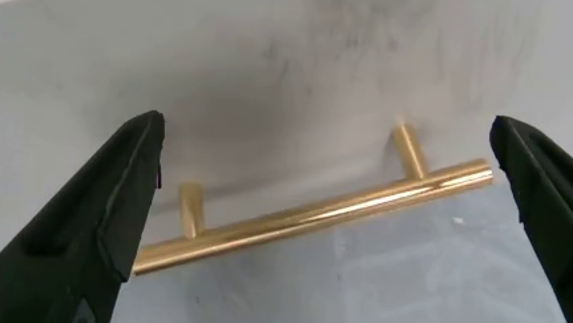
* **depth to the point at <519, 235>:** 593 millimeters
* **the point at <271, 301> distance from viewpoint:** 620 millimeters
* **the point at <416, 267> depth:** 600 millimeters
* **the point at <217, 299> to the point at <348, 314> dist:** 189 millimeters
* **camera range to the point at <415, 237>:** 618 millimeters
* **the point at <447, 270> z distance from camera:** 591 millimeters
* **lens-to-point at <348, 314> distance:** 592 millimeters
* **camera depth of the point at <217, 299>:** 639 millimeters
